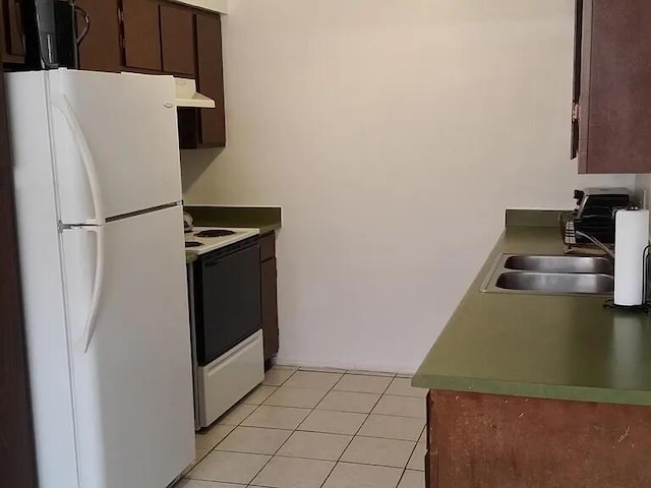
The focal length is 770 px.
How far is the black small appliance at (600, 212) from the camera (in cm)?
354.5
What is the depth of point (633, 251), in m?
2.242
